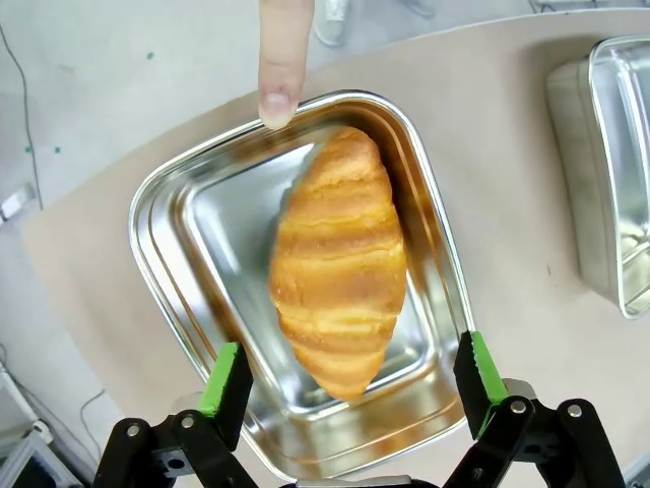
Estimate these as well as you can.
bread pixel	[338, 262]
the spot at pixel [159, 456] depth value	9.0 cm
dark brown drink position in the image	Can't see any dark brown drink
